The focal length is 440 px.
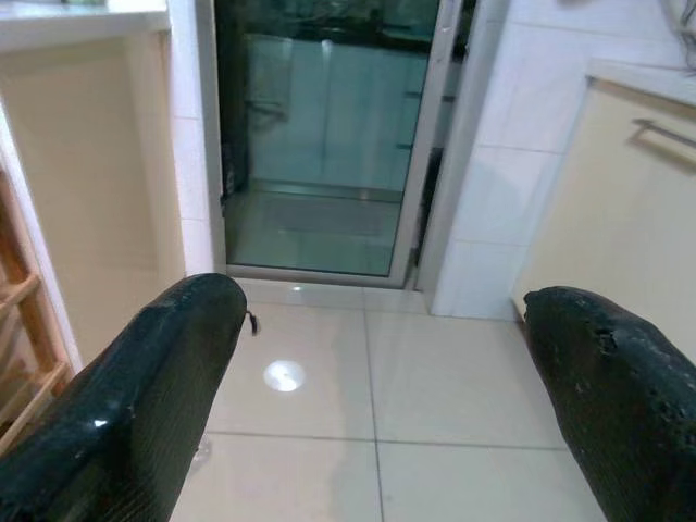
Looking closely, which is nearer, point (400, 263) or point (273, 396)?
point (273, 396)

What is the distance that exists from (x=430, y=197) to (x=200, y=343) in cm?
124.7

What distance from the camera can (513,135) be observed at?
3.304ft

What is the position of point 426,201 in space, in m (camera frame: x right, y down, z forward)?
(0.236, -0.159, 1.290)

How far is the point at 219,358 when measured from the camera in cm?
8.8

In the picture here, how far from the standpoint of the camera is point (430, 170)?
4.061ft

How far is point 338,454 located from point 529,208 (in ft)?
2.377

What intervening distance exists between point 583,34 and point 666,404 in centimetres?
106.6

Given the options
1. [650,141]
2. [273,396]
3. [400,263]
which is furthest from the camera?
[400,263]

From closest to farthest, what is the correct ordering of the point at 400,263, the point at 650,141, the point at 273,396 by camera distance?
1. the point at 650,141
2. the point at 273,396
3. the point at 400,263

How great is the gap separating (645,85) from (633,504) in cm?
101.1

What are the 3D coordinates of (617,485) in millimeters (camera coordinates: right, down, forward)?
(44, 37, 71)

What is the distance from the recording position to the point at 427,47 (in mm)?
1091

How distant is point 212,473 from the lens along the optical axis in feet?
2.820

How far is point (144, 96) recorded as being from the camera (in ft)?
2.795

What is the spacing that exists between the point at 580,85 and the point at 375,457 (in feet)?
2.958

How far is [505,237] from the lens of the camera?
1129mm

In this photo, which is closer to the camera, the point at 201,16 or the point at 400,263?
the point at 201,16

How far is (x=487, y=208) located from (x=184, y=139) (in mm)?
746

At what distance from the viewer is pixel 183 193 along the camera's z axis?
1.089 m

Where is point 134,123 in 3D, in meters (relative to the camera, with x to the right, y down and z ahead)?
(-0.400, -0.252, 0.836)

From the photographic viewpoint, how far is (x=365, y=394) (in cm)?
105.5

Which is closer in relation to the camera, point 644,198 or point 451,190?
point 644,198
